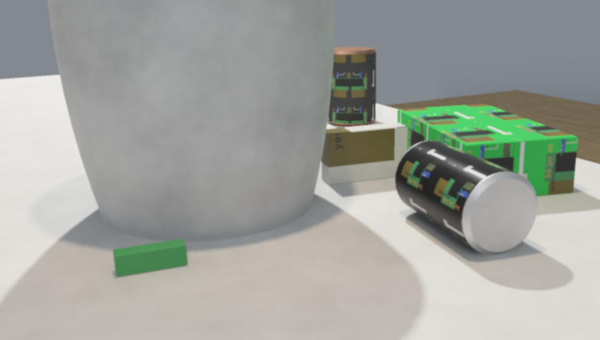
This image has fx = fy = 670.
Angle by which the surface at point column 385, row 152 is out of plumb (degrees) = 0 deg
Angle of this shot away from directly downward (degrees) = 74 deg
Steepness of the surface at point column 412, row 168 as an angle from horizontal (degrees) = 60 deg
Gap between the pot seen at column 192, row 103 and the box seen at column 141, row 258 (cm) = 3.2 centimeters
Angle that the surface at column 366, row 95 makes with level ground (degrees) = 90 deg
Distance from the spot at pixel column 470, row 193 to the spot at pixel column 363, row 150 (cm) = 22.2 centimeters
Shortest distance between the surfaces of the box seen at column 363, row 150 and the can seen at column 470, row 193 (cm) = 10.4 centimeters
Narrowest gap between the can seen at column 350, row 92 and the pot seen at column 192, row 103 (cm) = 25.3 centimeters
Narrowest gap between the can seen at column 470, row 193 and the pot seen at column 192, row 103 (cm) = 7.0 centimeters
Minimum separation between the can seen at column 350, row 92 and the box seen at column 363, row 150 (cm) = 24.1 centimeters
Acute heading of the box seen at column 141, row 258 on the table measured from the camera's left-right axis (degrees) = 21 deg
